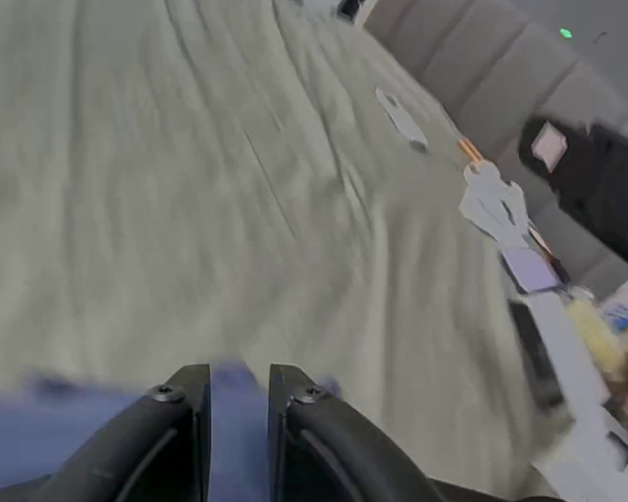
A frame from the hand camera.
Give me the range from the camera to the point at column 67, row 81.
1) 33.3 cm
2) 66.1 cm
1

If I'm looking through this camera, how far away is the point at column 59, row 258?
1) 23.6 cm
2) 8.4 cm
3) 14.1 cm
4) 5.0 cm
1

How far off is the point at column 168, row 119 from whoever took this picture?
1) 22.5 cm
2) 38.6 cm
2

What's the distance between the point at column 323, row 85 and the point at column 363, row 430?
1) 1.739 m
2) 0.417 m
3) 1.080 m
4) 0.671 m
4

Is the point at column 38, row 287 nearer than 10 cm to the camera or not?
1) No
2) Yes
1

